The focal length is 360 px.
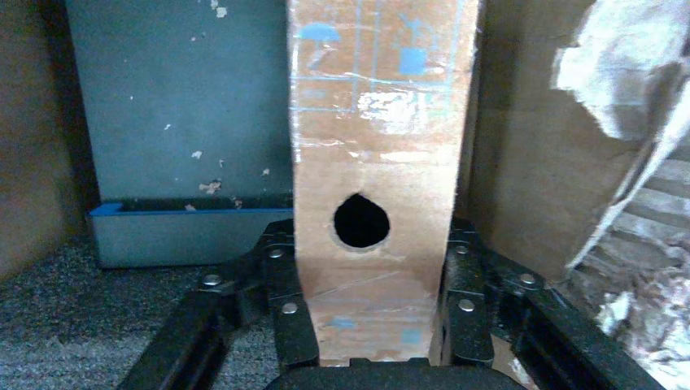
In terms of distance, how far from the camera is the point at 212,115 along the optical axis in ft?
0.83

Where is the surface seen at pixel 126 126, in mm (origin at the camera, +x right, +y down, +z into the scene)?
(-157, -52, 250)

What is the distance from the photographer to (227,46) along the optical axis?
0.792ft

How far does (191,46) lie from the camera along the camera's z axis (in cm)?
24.0

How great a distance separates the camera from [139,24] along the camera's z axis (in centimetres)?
23.3

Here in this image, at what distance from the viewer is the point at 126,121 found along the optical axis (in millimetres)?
249

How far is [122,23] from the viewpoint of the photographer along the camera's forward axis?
232 millimetres

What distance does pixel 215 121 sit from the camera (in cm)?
25.5

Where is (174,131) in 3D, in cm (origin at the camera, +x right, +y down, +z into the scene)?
(-12.4, -4.9, 25.4)

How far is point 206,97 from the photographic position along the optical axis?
25.0cm

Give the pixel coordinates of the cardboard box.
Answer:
(374, 147)
